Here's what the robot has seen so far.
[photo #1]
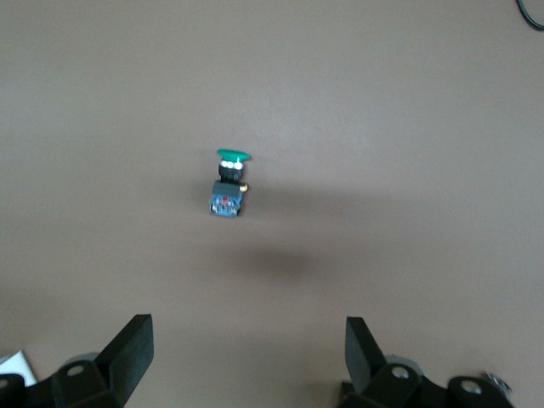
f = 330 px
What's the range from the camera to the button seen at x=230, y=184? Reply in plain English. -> From the lens, the button seen at x=230, y=184 is about 39.4 centimetres away.
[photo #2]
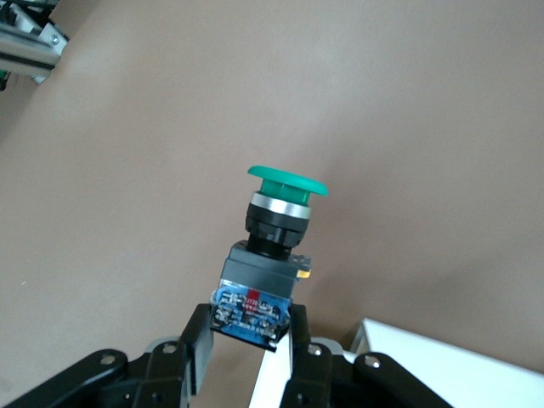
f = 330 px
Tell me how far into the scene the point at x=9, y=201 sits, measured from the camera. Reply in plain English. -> From the viewpoint of this photo, the point at x=9, y=201 is 50.6 centimetres away.
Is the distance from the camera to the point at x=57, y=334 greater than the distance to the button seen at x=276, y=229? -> yes
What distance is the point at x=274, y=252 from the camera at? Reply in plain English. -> The point at x=274, y=252 sits 15.2 centimetres from the camera.
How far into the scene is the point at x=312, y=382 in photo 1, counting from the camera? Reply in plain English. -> The distance between the lens and the point at x=312, y=382 in photo 1 is 44.6 centimetres.
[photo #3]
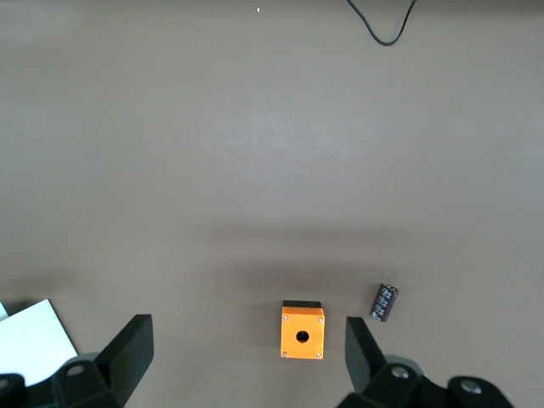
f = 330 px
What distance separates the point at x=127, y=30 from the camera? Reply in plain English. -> Along the camera's viewing axis, the point at x=127, y=30 is 57.7 centimetres out.
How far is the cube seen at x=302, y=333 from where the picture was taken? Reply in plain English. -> The z-distance from the camera to the cube seen at x=302, y=333 is 56.5 centimetres.
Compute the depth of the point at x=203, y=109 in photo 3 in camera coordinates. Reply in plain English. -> Along the camera's viewing axis, the point at x=203, y=109 in photo 3 is 58.5 centimetres out.
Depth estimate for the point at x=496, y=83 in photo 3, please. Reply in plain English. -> The scene depth at the point at x=496, y=83 in photo 3 is 55.6 centimetres.
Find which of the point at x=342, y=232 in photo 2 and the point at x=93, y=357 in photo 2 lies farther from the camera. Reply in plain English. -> Of the pair the point at x=342, y=232 in photo 2 and the point at x=93, y=357 in photo 2, the one farther out is the point at x=342, y=232 in photo 2.
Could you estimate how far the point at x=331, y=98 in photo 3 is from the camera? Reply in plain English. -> The point at x=331, y=98 in photo 3 appears at a camera distance of 57.2 centimetres.
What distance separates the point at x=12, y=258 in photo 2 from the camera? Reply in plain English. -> The distance from the camera to the point at x=12, y=258 in photo 2 comes out to 53.0 centimetres.
